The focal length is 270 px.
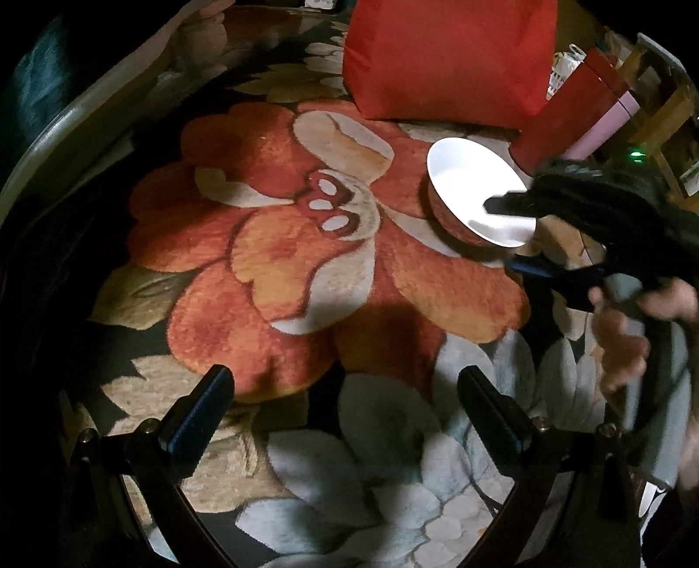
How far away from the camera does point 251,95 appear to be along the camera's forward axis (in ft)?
0.797

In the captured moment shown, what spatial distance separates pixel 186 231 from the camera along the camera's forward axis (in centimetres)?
18.4

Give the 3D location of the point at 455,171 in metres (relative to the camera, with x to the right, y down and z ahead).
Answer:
(0.100, -0.111, 0.218)

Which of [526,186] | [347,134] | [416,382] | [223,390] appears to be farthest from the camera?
[526,186]

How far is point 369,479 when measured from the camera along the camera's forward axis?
0.158 meters

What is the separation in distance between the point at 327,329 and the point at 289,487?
0.390 feet

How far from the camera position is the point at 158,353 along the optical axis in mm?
155

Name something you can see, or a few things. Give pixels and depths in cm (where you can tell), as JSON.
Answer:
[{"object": "red cushion", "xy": [445, 57]}, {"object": "white bowl", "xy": [467, 192], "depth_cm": 22.4}, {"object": "flowered rug", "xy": [279, 244], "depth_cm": 19.6}]

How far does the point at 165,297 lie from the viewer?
16.7 cm

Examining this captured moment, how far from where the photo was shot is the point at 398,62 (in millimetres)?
182

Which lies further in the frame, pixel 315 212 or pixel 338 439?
pixel 315 212

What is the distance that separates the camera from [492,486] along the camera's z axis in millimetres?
167

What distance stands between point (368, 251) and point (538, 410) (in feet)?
0.743

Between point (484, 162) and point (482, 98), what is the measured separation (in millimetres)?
100

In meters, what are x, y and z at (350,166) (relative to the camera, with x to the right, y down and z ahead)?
(0.002, -0.115, 0.231)

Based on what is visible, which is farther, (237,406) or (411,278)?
(411,278)

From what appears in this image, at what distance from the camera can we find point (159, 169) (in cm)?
19.3

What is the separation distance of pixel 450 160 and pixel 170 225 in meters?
0.249
